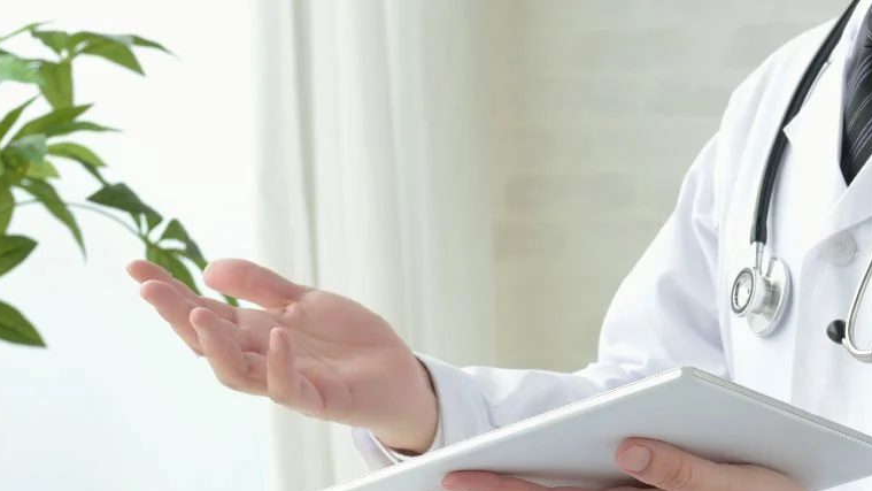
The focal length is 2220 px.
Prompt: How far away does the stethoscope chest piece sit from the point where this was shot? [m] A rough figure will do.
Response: 1.3 m

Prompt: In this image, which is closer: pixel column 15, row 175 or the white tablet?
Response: the white tablet

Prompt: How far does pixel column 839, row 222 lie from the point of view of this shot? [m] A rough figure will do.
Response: 1.2 m

